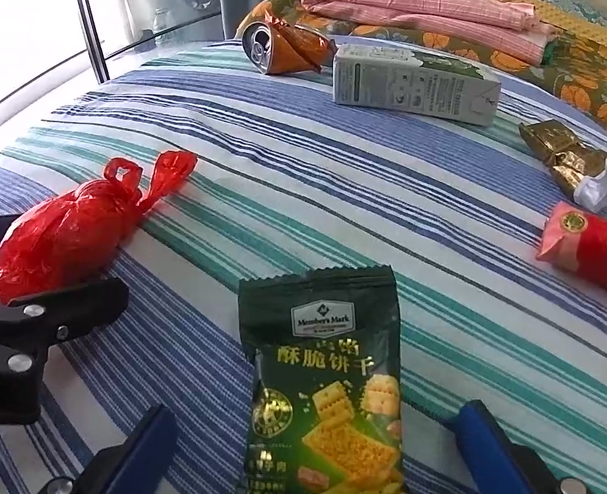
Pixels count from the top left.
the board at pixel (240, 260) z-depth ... not in view
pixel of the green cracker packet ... (323, 397)
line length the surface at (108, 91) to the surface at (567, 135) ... 425 millimeters
